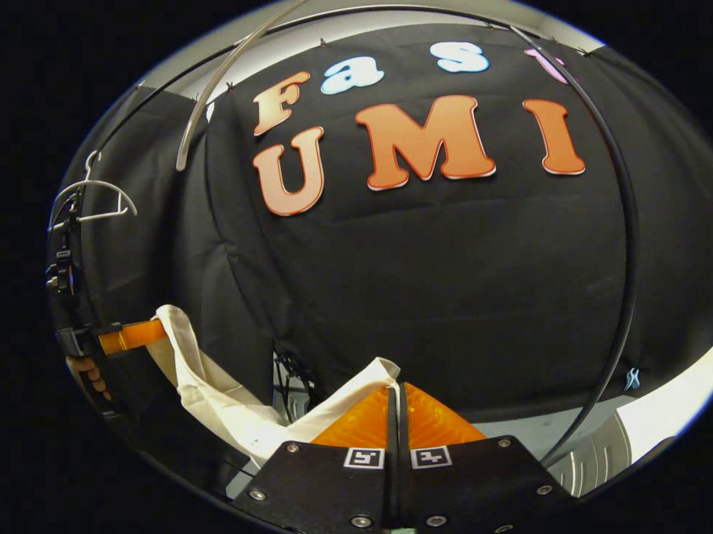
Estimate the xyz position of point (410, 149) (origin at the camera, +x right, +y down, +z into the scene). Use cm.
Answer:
(14.1, -38.5, 59.3)

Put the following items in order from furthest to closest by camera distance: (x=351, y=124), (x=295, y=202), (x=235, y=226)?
(x=235, y=226)
(x=295, y=202)
(x=351, y=124)

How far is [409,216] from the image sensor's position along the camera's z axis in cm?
66.1

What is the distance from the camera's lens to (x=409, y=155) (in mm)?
600

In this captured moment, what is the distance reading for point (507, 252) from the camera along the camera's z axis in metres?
0.591

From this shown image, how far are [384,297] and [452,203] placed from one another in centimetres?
39.5

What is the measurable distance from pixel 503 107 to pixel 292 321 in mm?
1171

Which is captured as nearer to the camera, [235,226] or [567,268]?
[567,268]

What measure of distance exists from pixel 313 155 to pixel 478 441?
2.705ft

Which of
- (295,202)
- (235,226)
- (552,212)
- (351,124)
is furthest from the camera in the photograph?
(235,226)

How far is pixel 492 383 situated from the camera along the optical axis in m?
0.733

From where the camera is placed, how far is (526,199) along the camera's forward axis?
526 mm

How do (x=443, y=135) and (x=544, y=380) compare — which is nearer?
(x=443, y=135)

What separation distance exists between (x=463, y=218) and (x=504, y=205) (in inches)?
5.18

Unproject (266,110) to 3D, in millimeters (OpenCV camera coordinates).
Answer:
(-416, -741, 741)

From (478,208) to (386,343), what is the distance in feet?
1.999

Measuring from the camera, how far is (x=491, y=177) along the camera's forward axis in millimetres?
547

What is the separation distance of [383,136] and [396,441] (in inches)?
29.22

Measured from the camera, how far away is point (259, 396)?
86.7cm

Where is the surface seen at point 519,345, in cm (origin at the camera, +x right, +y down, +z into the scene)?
(57.0, 32.3, 65.5)

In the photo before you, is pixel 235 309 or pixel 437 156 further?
pixel 235 309

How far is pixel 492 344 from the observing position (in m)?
0.687

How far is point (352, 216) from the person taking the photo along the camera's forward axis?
717 mm
